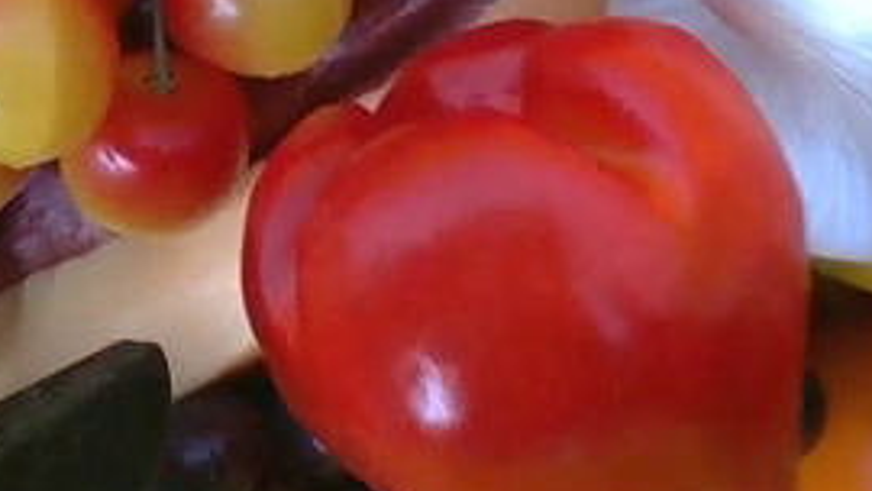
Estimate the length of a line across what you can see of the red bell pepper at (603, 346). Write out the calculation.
Physical size ≈ 5.8 cm
Edges: (256, 328), (801, 357)
Apparent size = √((801 − 256)² + (357 − 328)²) = 546 px
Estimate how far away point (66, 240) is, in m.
0.18
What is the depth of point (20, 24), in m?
0.14
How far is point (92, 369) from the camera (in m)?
0.13
